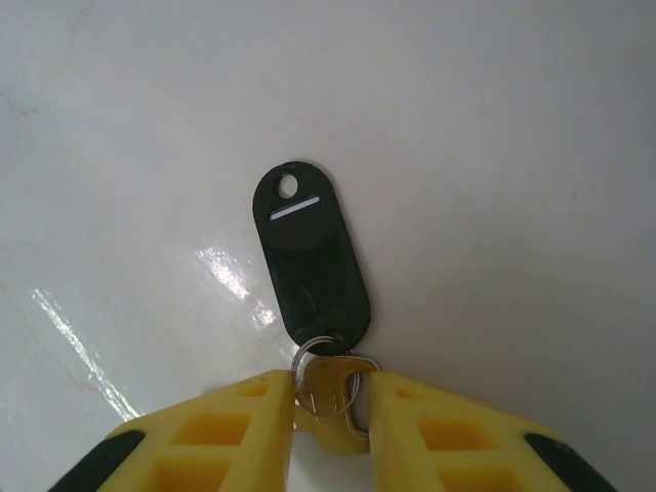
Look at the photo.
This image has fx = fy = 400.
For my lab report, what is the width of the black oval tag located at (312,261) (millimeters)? 22 mm
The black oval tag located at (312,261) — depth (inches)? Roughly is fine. 4 in
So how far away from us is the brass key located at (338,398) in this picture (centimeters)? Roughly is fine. 10 cm
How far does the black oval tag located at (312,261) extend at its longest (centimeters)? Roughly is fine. 5 cm
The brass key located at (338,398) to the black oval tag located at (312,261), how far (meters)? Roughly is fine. 0.03 m
